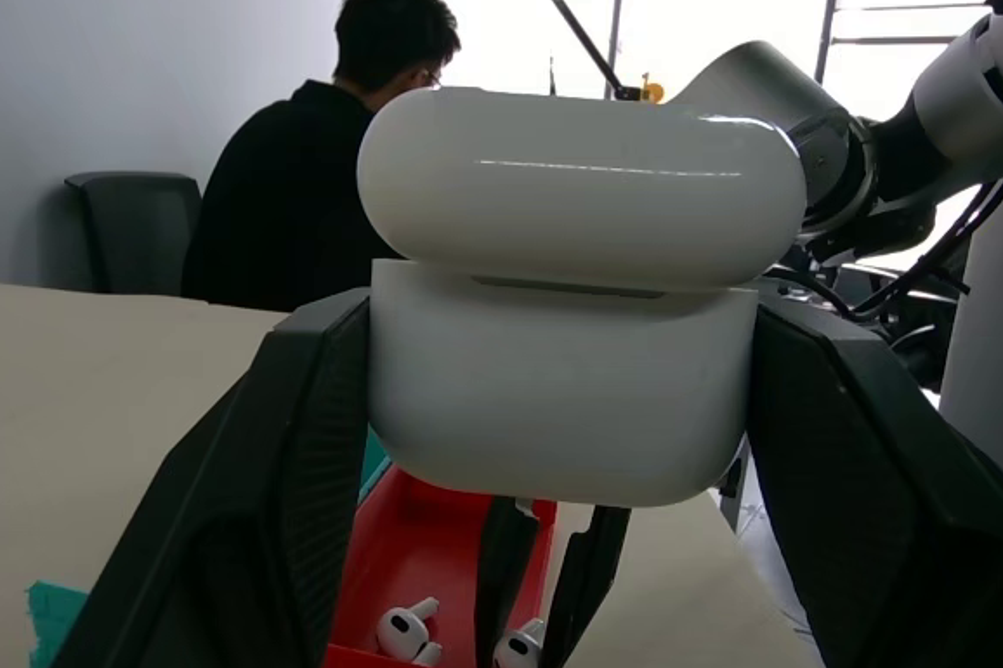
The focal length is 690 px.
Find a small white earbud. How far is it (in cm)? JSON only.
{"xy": [401, 630], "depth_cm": 27.6}
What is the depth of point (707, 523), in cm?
40.0
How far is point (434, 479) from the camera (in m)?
0.09
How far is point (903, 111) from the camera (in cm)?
33.7
